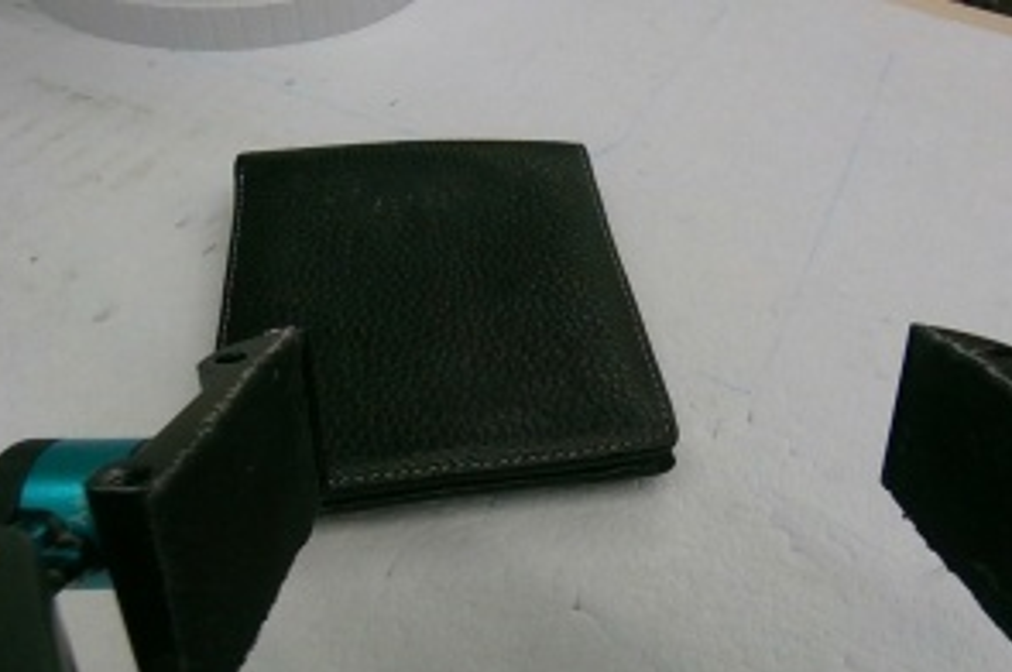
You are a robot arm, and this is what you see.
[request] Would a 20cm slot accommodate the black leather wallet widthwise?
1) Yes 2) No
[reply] 1)
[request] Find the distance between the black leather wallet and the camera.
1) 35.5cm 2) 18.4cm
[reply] 2)
